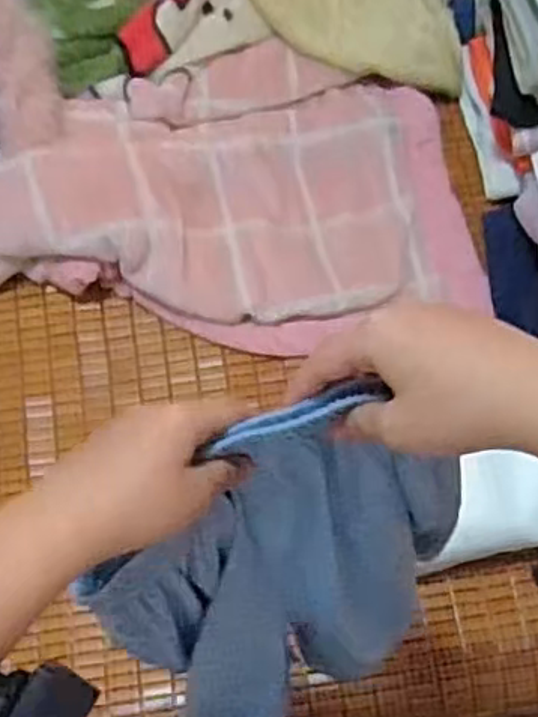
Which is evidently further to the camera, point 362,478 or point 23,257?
point 23,257

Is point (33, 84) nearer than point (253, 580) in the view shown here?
No

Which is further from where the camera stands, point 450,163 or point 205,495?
point 450,163

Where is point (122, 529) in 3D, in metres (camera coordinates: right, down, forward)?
(-0.064, 0.077, 0.377)

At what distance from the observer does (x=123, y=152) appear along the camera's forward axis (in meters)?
0.999

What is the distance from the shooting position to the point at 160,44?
1117 millimetres

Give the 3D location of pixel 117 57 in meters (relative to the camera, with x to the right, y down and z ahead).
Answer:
(-0.176, -0.346, 1.106)

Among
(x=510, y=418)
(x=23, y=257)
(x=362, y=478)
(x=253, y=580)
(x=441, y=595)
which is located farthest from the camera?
(x=23, y=257)

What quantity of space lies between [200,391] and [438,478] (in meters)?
0.534

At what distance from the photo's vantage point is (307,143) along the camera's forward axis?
107.5cm

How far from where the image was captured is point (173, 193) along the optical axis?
3.367 ft

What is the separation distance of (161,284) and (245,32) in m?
0.352

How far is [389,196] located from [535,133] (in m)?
0.174

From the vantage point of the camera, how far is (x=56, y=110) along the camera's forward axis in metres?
1.050

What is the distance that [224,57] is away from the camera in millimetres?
1122

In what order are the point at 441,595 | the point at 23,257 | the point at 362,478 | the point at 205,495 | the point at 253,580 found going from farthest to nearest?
the point at 23,257 → the point at 441,595 → the point at 253,580 → the point at 362,478 → the point at 205,495

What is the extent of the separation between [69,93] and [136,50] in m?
0.100

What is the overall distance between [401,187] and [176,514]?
0.747 metres

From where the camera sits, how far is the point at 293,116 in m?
1.082

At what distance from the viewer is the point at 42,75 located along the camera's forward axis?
1043 millimetres

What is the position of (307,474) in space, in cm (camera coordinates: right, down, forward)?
(2.1, 6.3, 45.6)

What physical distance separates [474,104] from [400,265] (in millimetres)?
268

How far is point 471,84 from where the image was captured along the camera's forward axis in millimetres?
1139
